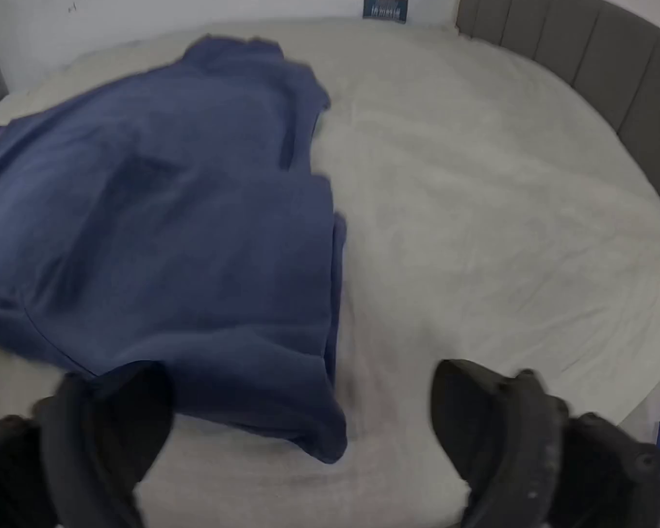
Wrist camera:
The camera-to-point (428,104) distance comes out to 282 millimetres.
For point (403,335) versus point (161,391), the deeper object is point (403,335).
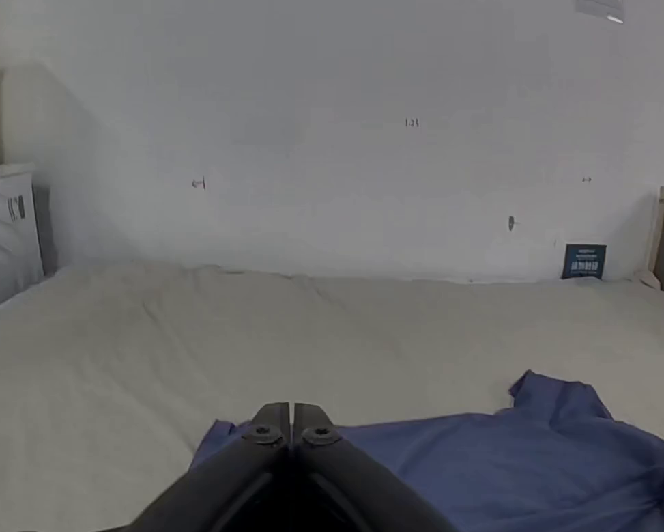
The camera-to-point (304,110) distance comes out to 1066 millimetres.
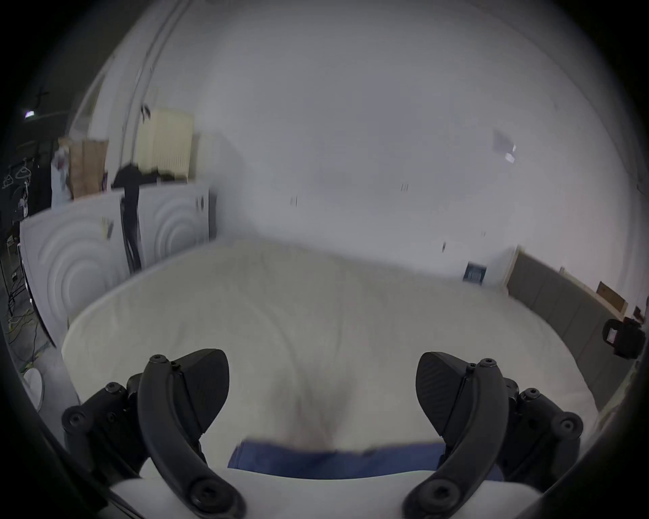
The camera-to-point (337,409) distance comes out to 298 millimetres.
